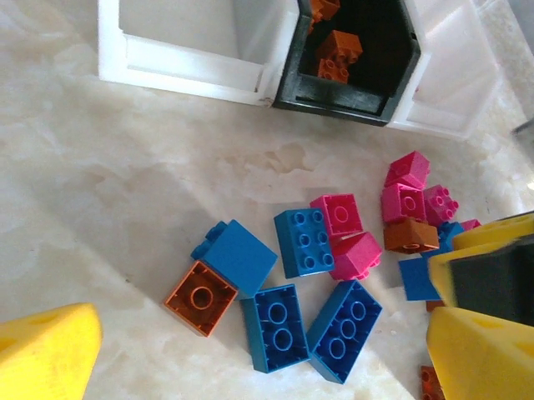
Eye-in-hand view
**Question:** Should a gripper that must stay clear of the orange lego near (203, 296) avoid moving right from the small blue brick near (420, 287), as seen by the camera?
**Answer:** No.

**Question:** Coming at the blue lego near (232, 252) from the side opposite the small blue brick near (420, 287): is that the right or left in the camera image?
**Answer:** Left.

